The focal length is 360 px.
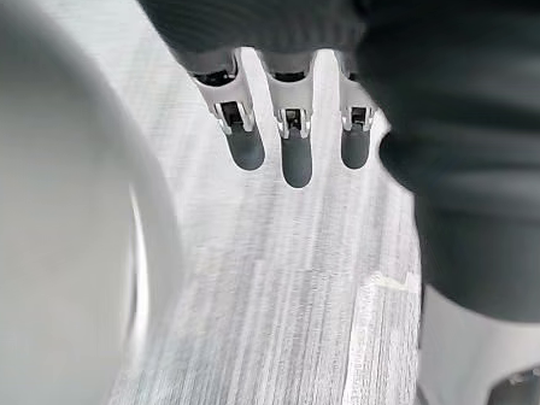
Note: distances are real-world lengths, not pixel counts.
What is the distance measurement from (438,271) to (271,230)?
553mm

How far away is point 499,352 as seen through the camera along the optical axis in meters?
0.054

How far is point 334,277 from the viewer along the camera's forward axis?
2.045 ft

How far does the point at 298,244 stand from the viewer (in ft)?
2.019

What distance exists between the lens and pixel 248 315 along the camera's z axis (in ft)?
1.849

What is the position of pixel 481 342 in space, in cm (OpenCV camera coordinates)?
(3.5, 2.3, 5.5)

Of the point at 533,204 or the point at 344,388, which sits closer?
the point at 533,204

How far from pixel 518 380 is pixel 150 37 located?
0.664 metres

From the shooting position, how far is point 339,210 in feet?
2.157

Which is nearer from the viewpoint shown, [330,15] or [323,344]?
[330,15]

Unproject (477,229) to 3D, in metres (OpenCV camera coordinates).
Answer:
(0.029, 0.004, 0.047)

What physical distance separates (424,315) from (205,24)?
0.064 metres

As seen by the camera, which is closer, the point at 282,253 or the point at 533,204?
the point at 533,204

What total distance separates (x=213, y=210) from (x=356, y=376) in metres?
0.369

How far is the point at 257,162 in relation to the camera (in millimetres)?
192

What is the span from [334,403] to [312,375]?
6.1 cm

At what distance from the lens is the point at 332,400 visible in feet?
1.871

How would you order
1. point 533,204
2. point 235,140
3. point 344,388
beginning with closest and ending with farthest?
point 533,204 → point 235,140 → point 344,388

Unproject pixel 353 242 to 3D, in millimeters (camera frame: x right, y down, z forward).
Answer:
(156, 75, 653)

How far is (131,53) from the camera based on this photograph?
598 millimetres

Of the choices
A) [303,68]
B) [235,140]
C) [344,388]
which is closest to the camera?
[303,68]

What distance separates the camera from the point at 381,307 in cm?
64.0

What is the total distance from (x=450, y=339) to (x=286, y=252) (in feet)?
1.804
